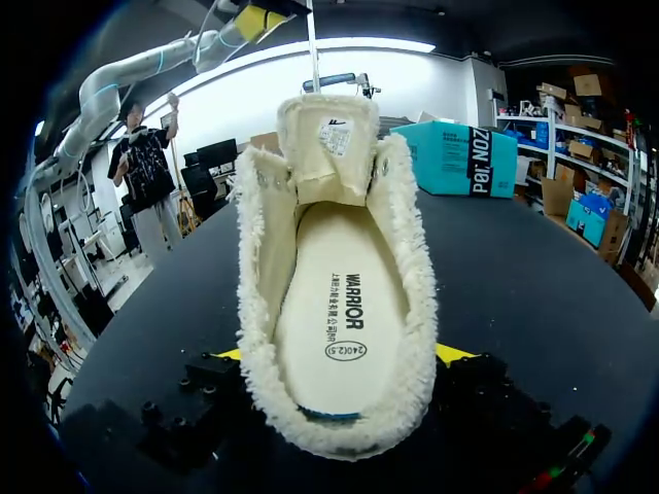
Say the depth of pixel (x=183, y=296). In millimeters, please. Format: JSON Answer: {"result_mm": 167}
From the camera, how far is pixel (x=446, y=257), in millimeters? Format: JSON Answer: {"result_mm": 188}
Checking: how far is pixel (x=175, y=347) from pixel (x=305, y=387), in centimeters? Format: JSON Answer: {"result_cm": 12.1}
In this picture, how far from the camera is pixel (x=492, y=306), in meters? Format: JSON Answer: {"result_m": 0.128}
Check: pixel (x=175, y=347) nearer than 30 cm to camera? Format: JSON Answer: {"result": true}
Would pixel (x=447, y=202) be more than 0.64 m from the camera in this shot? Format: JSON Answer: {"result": false}
